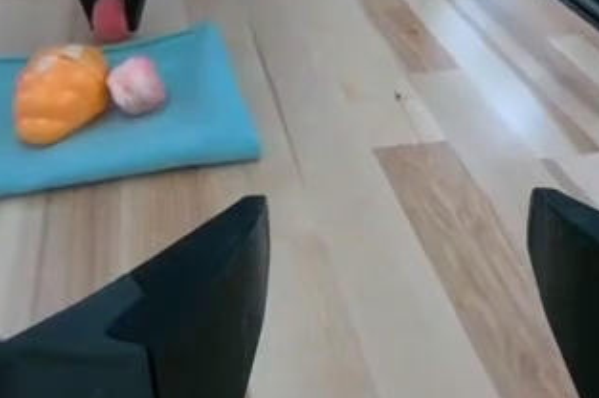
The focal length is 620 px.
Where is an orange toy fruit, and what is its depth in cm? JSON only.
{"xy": [62, 79], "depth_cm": 31.3}
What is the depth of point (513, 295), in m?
0.27
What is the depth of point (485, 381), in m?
0.23
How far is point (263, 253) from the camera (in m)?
0.10
